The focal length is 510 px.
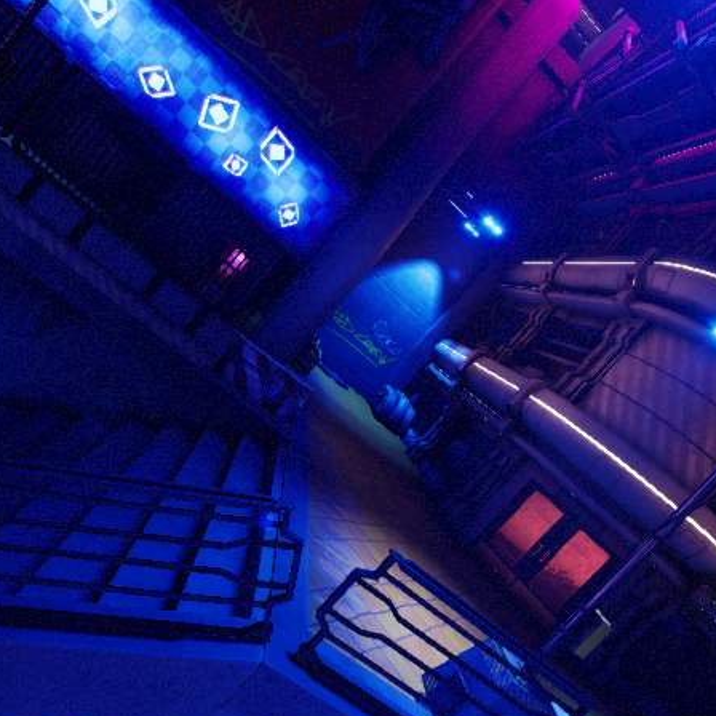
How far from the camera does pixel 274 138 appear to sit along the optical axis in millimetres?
15342

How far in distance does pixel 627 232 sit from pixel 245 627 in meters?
18.4

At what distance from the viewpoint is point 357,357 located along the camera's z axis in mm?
23412

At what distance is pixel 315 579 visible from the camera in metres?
6.35

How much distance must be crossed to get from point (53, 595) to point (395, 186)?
1416 centimetres

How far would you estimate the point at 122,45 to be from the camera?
47.9 ft

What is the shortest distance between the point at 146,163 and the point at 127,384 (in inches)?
367

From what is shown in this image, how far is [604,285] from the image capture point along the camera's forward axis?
15.0 meters

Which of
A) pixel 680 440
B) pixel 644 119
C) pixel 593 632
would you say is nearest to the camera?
pixel 593 632

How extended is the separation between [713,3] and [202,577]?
17.6m

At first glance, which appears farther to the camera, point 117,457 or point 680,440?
point 680,440

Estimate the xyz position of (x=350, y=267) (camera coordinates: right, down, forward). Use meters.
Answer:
(-0.18, -2.67, 15.47)

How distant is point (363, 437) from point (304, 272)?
541cm

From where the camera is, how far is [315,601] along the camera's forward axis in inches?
233

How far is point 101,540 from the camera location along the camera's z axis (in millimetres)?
5987

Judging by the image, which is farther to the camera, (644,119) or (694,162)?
(694,162)

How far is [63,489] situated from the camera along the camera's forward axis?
269 inches

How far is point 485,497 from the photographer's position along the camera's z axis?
13.7 meters

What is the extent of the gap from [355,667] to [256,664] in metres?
1.82

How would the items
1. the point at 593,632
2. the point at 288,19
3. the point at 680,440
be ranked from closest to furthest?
the point at 593,632
the point at 680,440
the point at 288,19

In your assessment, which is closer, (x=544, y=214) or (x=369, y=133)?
(x=369, y=133)

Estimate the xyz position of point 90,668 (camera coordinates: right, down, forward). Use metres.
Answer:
(-1.99, 2.33, 3.79)

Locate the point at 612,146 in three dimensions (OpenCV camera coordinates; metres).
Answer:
(8.69, -7.15, 17.42)
